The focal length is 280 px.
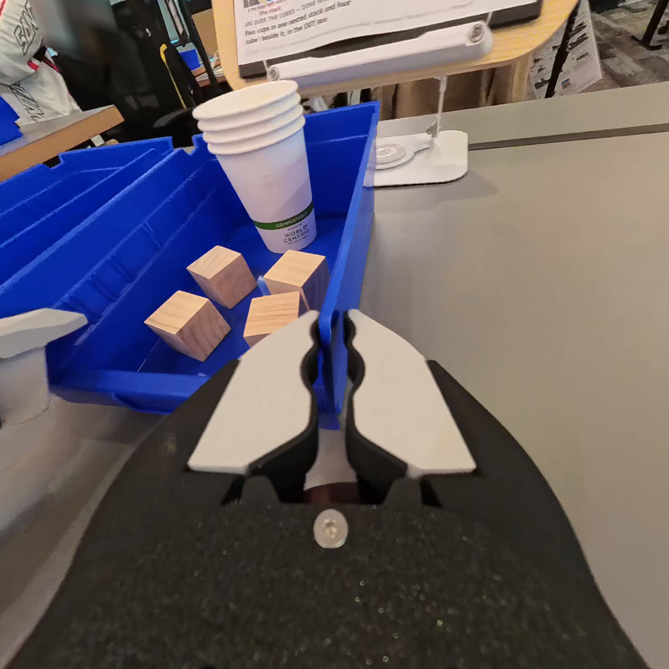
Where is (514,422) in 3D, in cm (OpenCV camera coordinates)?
(10.6, 5.2, 16.5)

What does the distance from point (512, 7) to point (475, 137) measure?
19.8 centimetres

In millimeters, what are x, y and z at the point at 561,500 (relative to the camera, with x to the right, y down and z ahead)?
(112, 82, 139)

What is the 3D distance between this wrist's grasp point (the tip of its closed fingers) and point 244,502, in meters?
0.099

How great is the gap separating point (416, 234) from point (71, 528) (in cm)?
35.9

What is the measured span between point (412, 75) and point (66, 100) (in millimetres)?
1239

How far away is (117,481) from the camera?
0.198 feet

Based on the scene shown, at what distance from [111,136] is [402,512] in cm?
205.2

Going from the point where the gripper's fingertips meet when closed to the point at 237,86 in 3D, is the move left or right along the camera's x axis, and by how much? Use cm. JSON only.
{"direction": "left", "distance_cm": 11.0}

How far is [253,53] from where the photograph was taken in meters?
0.299

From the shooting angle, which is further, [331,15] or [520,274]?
[331,15]

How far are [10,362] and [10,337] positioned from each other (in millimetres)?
17

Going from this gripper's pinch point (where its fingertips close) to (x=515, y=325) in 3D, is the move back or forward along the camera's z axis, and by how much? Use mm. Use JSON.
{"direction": "forward", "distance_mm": 62}

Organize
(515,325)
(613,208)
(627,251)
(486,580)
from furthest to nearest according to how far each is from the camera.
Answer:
(613,208), (627,251), (515,325), (486,580)

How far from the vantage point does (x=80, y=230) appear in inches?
8.22

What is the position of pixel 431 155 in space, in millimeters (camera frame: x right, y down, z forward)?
(138, -254, 399)

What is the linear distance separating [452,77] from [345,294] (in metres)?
1.719

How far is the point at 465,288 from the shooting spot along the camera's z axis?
0.237 m

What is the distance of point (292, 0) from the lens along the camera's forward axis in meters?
0.273

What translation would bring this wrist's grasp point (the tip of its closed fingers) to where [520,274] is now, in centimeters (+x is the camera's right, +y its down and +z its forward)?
(15.7, -4.1, 9.2)

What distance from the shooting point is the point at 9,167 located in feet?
1.683

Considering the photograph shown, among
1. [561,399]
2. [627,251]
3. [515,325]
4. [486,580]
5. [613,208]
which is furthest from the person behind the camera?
[613,208]

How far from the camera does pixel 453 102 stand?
1.358m

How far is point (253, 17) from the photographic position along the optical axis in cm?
29.0

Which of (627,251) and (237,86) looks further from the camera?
(237,86)

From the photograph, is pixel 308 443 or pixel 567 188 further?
pixel 567 188

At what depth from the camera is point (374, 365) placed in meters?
0.092
